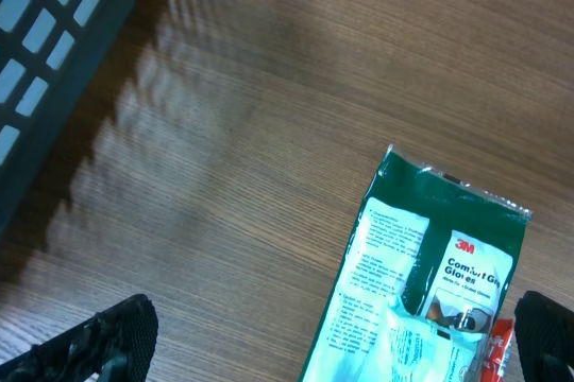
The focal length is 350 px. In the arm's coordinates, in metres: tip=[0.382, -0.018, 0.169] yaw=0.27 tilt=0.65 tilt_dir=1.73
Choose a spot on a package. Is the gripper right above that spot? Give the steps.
Package: pixel (438, 233)
Where the gripper would land: (314, 278)
Offset right in the image ≈ 0.096 m
Offset up in the image ≈ 0.036 m
Image right, in the arm's axes = (cos(yaw), sin(yaw)) = (cos(0.27), sin(0.27)) = (0.964, 0.267)
Image up, in the arm's axes = (-sin(yaw), cos(yaw)) = (-0.267, 0.964)
Move = offset right × image right + offset up × image up = 0.096 × (0.964, 0.267) + 0.036 × (-0.267, 0.964) = (0.083, 0.060) m
New position = tip + move = (0.382, -0.018) + (0.083, 0.060) = (0.465, 0.042) m
Length of the move = √(0.083² + 0.060²) = 0.102 m
Lined up (within 0.02 m)? 0.102 ≥ 0.02, so no
